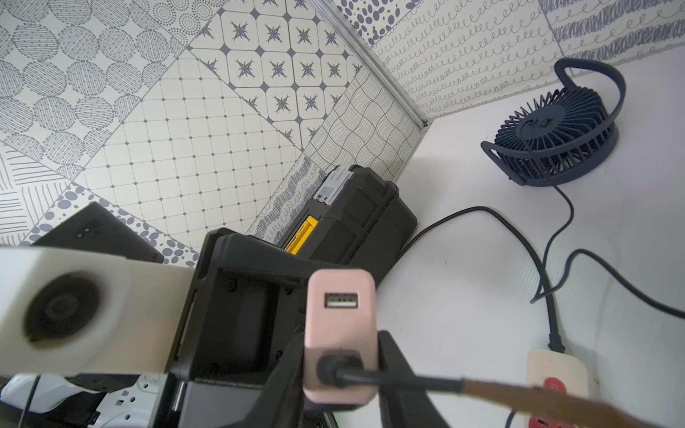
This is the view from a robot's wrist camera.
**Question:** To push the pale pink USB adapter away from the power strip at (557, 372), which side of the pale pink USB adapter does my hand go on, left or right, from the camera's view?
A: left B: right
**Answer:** B

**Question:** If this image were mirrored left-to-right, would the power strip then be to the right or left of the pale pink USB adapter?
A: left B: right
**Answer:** A

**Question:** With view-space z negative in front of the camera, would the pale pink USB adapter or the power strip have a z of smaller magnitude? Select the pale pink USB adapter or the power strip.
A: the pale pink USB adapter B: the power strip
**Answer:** A

